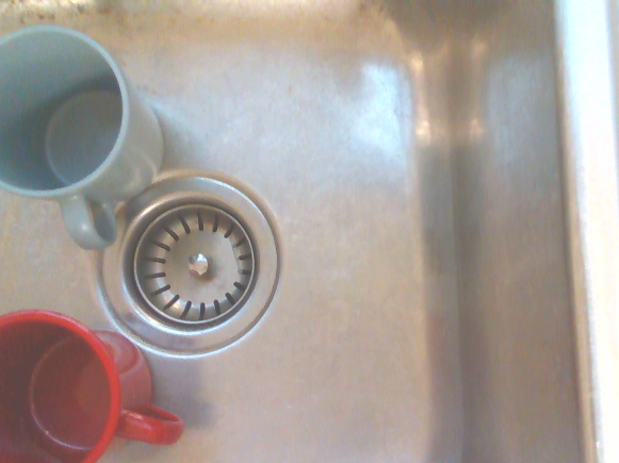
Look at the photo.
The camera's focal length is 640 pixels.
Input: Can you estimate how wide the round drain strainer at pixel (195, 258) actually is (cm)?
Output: ~7.7 cm.
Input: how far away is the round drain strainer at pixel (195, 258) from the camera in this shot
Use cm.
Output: ~41.2 cm.
